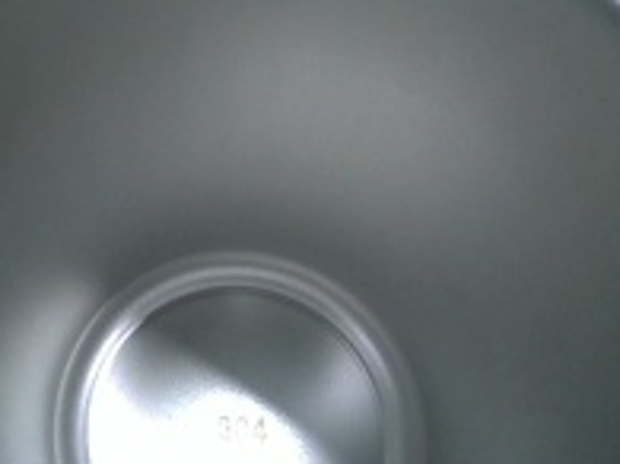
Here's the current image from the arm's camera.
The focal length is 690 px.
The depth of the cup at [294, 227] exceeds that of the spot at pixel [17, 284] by 29 mm.
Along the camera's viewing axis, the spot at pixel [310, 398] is 121 mm out.
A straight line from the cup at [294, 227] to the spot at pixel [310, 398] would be 29 mm long.
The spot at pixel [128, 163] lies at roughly 104 mm from the camera.
